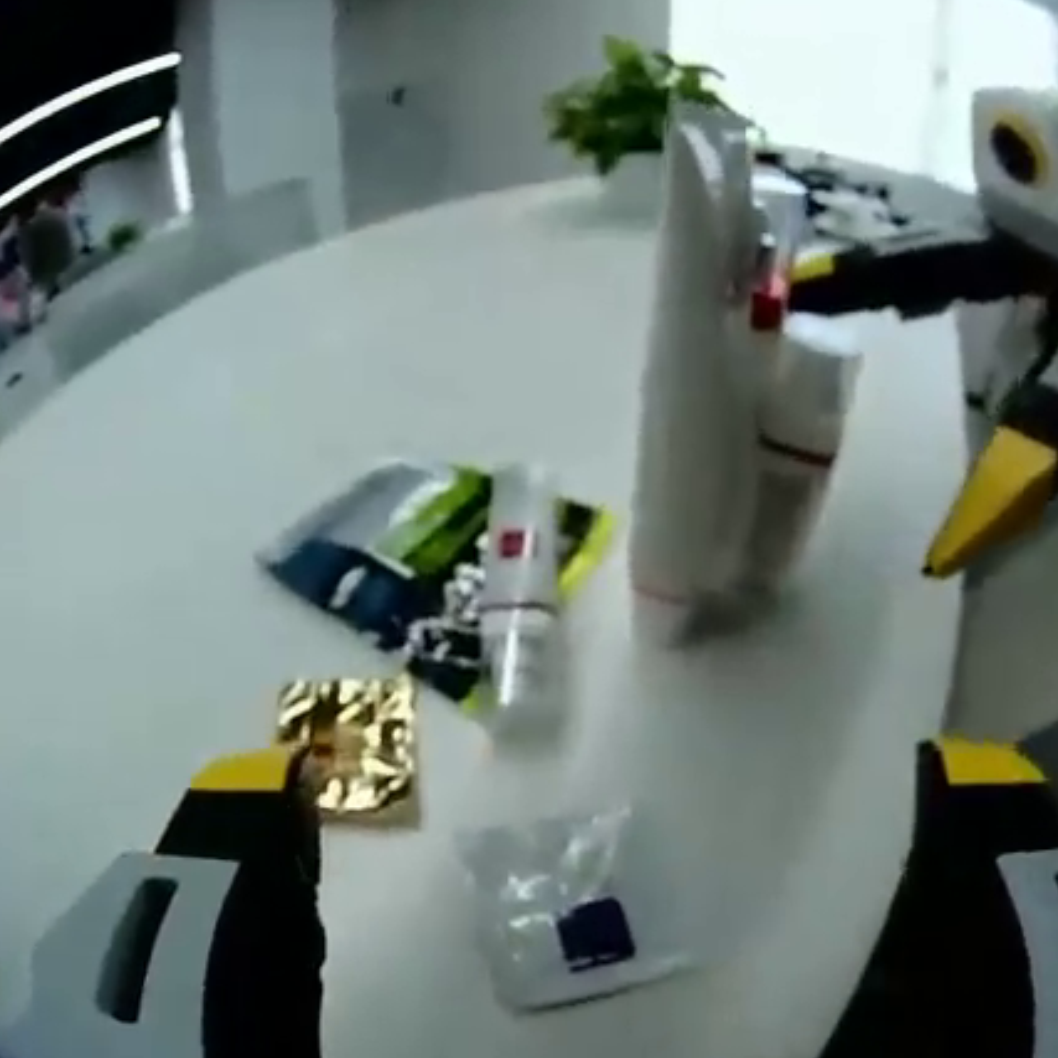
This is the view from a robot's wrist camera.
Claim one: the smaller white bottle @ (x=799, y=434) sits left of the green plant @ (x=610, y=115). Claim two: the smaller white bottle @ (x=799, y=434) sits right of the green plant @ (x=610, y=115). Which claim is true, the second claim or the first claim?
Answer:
the second claim
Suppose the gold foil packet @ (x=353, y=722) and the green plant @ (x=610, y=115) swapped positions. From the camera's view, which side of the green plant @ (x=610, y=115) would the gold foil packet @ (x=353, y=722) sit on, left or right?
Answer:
right
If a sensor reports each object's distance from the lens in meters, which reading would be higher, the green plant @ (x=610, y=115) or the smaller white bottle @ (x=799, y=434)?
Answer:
the green plant
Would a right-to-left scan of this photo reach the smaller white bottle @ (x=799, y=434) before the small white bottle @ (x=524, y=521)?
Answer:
yes
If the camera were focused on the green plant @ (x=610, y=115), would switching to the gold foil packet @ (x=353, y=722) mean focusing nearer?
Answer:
yes
